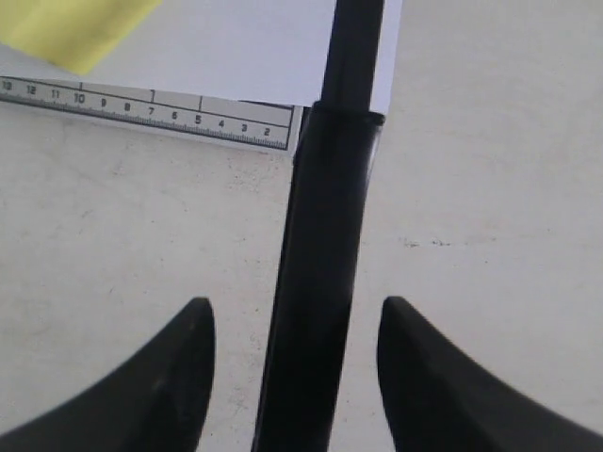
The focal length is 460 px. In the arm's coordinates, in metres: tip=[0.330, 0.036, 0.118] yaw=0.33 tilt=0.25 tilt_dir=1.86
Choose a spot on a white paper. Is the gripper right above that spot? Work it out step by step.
White paper: at (229, 49)
Where the gripper would land: (298, 329)
Offset right in the image ≈ -0.030 m
Offset up in the image ≈ 0.089 m
Image right, in the arm's axes = (cos(yaw), sin(yaw)) = (cos(0.33), sin(0.33)) = (0.946, 0.324)
Image up, in the arm's axes = (-sin(yaw), cos(yaw)) = (-0.324, 0.946)
Move = offset right × image right + offset up × image up = -0.030 × (0.946, 0.324) + 0.089 × (-0.324, 0.946) = (-0.057, 0.074) m
New position = tip + move = (0.330, 0.036) + (-0.057, 0.074) = (0.273, 0.110) m
Distance to move = √((-0.057)² + 0.074²) = 0.093 m
Lined up (within 0.02 m)? 0.093 ≥ 0.02, so no
